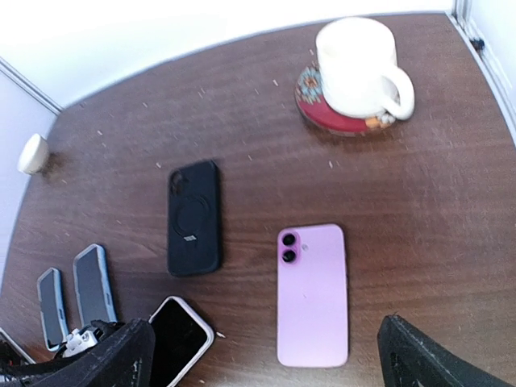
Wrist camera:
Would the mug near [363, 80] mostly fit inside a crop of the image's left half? no
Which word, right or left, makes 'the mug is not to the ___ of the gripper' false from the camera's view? right
